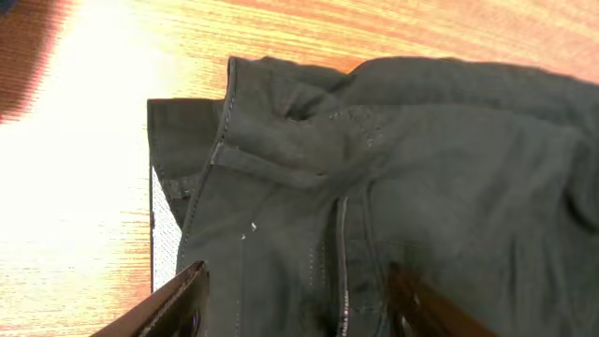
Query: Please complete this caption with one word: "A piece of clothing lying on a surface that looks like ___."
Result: wood
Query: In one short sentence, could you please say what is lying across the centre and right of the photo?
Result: It is a dark, crumpled cloth garment with visible seams.
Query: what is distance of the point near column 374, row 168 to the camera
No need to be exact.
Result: 22 cm
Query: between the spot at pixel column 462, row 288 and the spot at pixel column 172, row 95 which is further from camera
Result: the spot at pixel column 462, row 288
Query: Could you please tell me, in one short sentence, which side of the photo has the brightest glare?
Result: The brightest glare is on the left side.
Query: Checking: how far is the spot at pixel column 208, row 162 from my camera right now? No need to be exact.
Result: 18 cm
